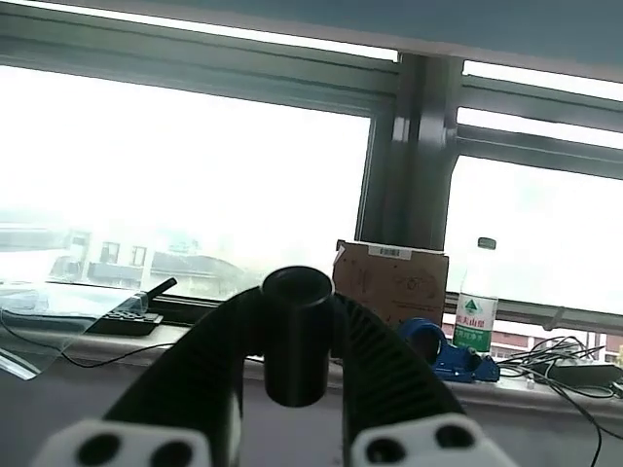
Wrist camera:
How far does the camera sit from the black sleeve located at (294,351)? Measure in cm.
12.4 centimeters
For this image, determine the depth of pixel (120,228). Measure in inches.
36.2 inches
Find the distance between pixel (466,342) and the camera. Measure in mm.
646 millimeters
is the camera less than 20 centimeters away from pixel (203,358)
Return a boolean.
true
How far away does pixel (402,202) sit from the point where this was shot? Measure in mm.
904 millimeters
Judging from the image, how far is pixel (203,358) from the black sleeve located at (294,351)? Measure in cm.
3.2 centimeters
